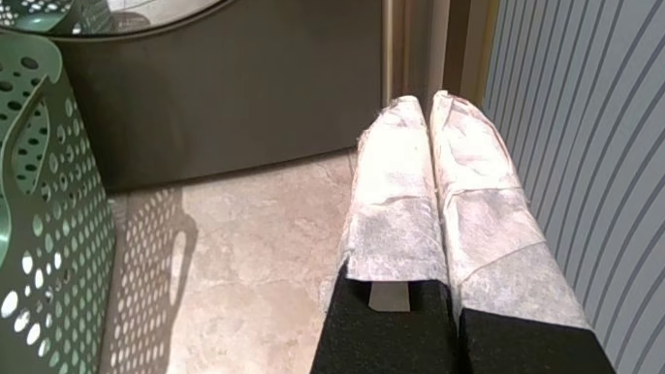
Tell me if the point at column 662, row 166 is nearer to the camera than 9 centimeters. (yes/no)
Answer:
No
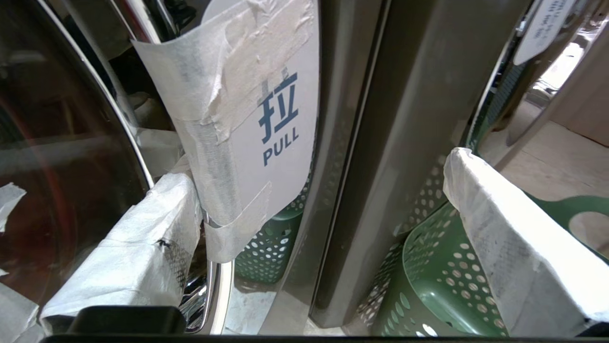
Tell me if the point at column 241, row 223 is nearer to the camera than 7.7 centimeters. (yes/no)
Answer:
No
